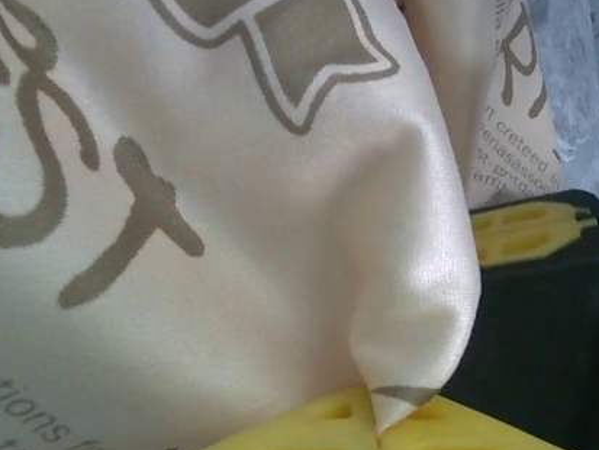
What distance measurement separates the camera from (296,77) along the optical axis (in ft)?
0.263

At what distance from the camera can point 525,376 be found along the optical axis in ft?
0.349

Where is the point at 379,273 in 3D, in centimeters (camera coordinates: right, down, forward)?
(1.1, 0.6, 7.6)

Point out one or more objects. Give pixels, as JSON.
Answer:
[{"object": "soft tan-peach cloth t-shirt", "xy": [187, 144]}]

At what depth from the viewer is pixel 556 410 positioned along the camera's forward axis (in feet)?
0.353

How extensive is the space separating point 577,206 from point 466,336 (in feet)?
0.227

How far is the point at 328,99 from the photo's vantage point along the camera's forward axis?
0.080 metres

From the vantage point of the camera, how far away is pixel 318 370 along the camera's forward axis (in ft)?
0.295

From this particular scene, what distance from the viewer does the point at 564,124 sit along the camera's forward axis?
450 mm

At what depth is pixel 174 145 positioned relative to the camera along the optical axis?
0.082m

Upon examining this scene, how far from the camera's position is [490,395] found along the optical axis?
0.356ft

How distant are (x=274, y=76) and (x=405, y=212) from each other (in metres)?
0.027

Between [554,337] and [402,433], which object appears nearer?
[402,433]

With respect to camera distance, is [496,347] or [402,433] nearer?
[402,433]

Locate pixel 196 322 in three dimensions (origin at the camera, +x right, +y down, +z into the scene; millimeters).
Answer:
(-15, 14, 85)
